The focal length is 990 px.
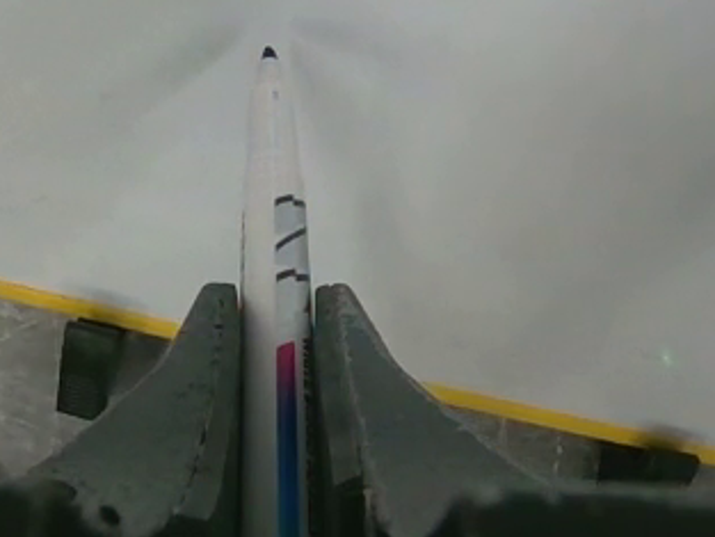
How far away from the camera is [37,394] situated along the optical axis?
27.4 cm

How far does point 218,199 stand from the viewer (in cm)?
22.3

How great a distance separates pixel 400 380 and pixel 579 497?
0.070m

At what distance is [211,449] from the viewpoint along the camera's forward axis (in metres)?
0.087

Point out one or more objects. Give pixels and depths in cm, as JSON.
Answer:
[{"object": "white marker", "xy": [275, 213], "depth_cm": 14.6}]

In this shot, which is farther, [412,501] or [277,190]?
[277,190]

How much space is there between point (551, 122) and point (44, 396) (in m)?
0.161

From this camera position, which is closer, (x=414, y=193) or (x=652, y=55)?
(x=652, y=55)

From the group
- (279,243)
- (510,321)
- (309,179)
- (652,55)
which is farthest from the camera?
(510,321)

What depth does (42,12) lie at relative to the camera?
19.1cm

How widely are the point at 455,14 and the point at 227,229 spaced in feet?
0.255

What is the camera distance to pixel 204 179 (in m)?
0.219

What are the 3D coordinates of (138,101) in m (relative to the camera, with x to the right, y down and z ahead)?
(-0.047, -0.036, 0.205)

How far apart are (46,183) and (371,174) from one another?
0.076 metres

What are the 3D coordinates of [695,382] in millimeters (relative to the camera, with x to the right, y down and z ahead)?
(83, 28, 252)

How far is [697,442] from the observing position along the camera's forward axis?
0.268m

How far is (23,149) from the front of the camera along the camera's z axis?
0.218m

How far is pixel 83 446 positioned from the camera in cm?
8.7
